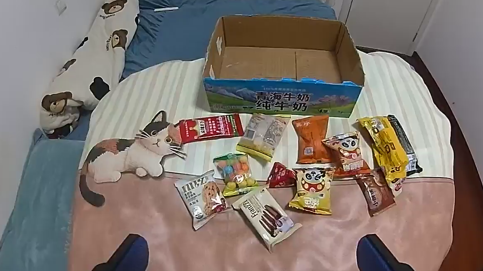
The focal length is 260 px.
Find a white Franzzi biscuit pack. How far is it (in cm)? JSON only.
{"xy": [268, 218], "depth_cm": 50.5}
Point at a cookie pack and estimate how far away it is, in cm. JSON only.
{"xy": [203, 198], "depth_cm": 51.5}
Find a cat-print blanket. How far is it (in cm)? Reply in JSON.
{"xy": [249, 265], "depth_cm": 47.6}
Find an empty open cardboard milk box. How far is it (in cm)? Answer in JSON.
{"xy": [283, 65], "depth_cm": 66.0}
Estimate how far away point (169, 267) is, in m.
0.46
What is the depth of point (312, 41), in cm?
62.2
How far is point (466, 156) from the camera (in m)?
1.45
